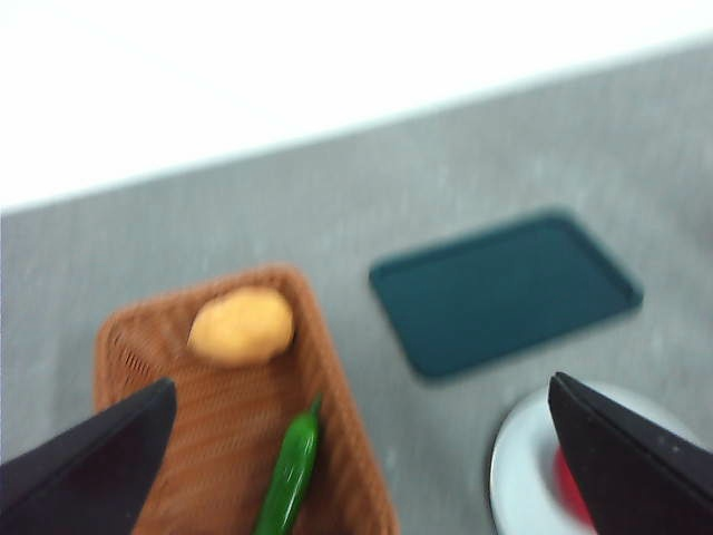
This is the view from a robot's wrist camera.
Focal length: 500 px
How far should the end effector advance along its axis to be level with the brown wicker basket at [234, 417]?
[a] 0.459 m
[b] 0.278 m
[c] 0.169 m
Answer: b
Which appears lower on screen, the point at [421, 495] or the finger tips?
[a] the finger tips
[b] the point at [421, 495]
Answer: b
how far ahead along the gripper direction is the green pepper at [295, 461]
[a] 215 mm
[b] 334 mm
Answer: a
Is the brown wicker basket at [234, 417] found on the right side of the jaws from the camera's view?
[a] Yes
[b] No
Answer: b
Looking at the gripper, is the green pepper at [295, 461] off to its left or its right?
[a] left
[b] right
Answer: a
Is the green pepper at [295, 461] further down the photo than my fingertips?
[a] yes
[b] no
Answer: a
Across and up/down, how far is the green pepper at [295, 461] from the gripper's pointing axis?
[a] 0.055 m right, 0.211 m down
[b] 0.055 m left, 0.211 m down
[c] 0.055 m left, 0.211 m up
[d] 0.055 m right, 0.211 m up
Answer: b
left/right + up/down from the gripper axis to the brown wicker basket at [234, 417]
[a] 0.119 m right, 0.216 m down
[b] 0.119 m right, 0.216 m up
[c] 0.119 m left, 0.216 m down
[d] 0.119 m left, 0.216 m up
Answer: c
